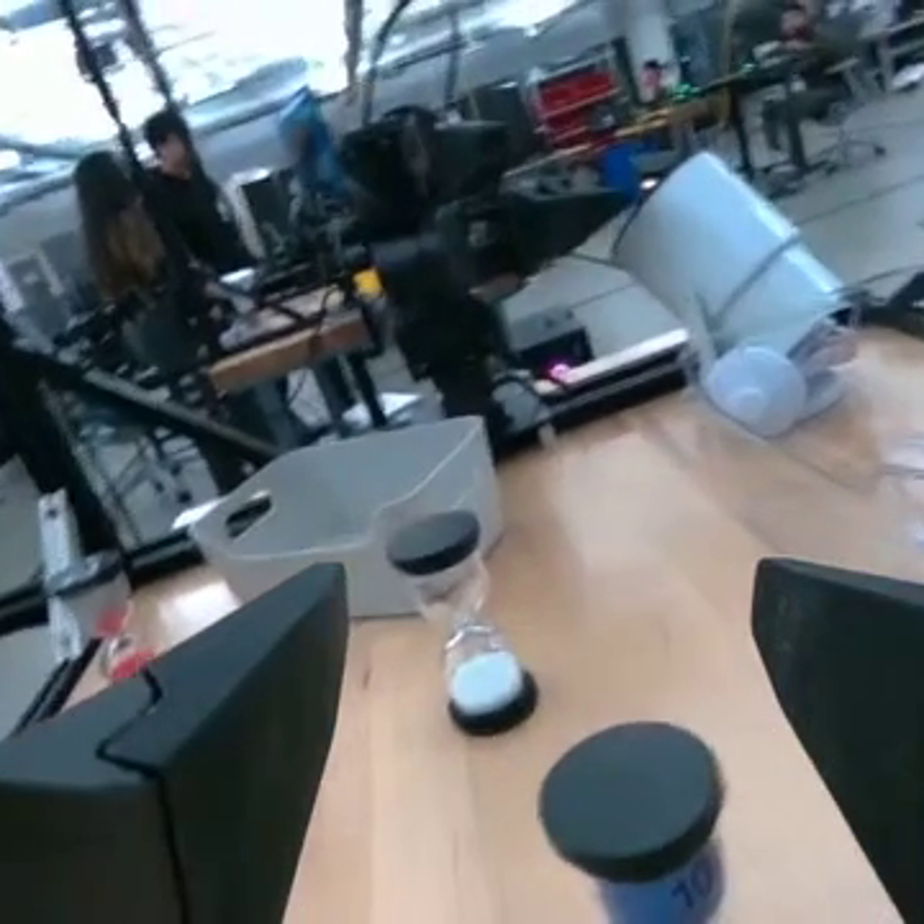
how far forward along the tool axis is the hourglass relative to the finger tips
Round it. 6 centimeters
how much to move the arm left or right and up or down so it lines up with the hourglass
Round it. 2 centimeters right, 9 centimeters down
